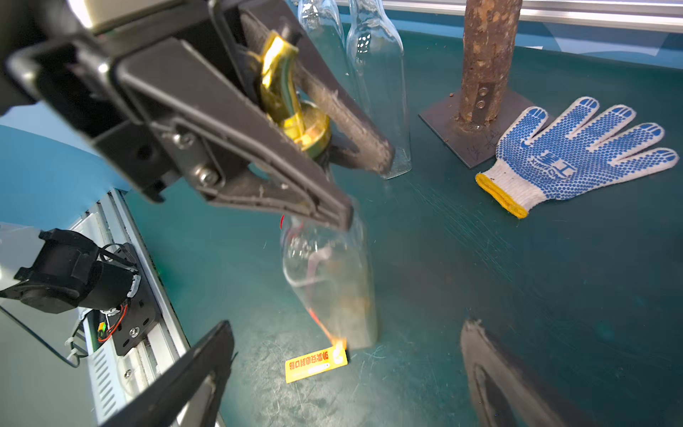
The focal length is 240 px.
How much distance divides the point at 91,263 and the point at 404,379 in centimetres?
45.4

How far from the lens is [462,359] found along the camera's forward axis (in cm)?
25.2

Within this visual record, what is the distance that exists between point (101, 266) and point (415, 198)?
19.24 inches

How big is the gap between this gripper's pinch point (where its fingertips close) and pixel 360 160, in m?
0.070

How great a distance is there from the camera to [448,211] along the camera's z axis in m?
0.337

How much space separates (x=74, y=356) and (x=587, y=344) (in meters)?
0.692

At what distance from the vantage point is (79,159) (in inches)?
20.59

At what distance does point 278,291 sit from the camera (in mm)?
348

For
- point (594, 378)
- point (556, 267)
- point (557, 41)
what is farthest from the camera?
point (557, 41)

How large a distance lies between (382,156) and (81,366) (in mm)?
566

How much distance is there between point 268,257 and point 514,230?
0.348 m

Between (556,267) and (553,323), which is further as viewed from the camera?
(556,267)

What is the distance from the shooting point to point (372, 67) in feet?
0.829

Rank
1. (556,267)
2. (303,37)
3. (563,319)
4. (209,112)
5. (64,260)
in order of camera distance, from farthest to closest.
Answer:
(64,260) > (556,267) > (563,319) > (303,37) > (209,112)

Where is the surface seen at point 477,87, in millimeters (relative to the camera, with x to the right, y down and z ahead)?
(185, -143, 328)

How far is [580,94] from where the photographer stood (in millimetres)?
368

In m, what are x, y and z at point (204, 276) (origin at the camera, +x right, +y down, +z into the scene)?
(-0.229, 0.120, 0.397)

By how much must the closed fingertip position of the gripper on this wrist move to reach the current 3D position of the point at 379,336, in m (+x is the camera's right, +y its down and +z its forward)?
(0.044, 0.101, 0.189)

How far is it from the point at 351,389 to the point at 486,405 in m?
0.230

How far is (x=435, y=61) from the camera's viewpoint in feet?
1.660

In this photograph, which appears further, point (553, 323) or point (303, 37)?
point (553, 323)

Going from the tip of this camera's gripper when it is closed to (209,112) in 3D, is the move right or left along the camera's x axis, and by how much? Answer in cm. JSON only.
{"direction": "left", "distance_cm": 4.5}

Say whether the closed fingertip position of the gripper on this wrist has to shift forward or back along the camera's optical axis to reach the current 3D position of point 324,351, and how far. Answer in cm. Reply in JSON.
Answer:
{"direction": "forward", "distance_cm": 19.5}

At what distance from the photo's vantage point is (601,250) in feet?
0.873

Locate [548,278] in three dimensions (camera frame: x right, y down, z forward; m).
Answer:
(0.231, 0.082, 0.267)

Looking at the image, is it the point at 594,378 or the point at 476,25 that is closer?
the point at 594,378

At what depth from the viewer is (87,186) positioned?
55.2 centimetres
